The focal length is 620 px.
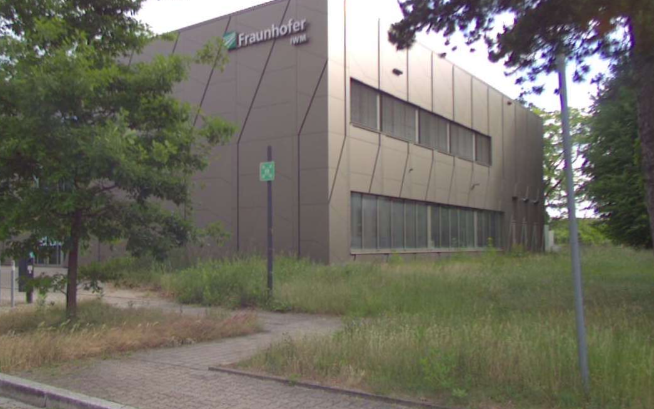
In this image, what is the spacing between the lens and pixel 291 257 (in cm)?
1927

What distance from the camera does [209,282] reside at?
49.3ft

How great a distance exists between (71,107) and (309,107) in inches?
520

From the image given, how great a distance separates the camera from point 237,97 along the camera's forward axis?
23657 mm

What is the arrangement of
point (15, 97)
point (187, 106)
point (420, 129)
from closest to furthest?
point (15, 97), point (187, 106), point (420, 129)

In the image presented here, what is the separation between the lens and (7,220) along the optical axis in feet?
27.7

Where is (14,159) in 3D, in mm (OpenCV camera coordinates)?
(-4883, -695, 9157)

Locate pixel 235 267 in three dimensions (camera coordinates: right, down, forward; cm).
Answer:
(-260, 175, 1764)

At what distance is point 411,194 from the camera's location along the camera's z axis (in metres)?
27.2

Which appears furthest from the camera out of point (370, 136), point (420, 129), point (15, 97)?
point (420, 129)

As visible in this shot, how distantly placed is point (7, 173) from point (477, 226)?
155ft

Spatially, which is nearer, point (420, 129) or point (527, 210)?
point (420, 129)

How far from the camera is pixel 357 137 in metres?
23.4

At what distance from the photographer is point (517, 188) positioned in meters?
41.3

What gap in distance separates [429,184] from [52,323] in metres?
21.7

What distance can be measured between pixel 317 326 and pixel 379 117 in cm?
1568

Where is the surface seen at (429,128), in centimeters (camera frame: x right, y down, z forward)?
(455, -336, 2999)

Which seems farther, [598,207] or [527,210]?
[598,207]

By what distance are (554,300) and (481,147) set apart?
23.6m

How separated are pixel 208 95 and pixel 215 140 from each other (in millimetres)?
14836

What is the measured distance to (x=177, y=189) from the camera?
9.08 meters

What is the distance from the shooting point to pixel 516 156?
4157 cm
